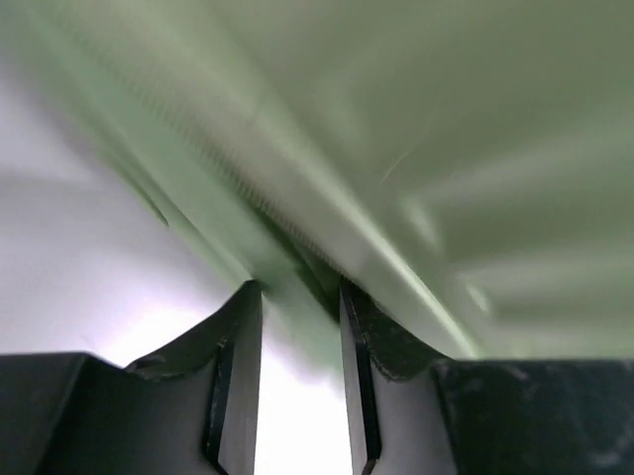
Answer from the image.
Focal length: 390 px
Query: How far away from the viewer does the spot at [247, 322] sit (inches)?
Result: About 4.0 in
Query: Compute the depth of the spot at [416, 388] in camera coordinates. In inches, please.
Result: About 1.3 in
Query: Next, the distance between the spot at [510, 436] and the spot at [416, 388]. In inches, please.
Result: About 0.3 in
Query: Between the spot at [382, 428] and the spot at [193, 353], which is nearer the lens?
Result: The spot at [382, 428]
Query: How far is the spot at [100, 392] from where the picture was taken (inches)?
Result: About 1.3 in
